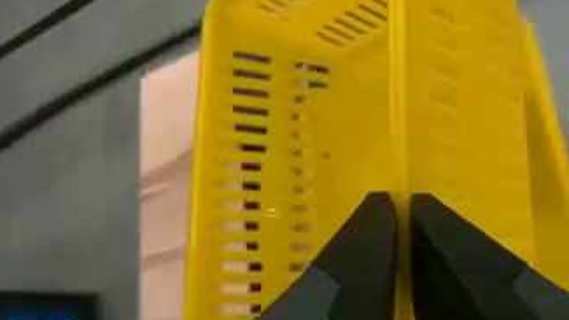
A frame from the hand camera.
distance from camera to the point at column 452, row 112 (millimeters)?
131 mm
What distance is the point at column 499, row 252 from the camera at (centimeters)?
7.7 cm
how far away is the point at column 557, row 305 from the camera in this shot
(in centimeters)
6.2 cm
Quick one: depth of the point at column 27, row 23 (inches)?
93.5 in
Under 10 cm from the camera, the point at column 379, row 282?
yes
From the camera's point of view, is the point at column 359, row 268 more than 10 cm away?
no
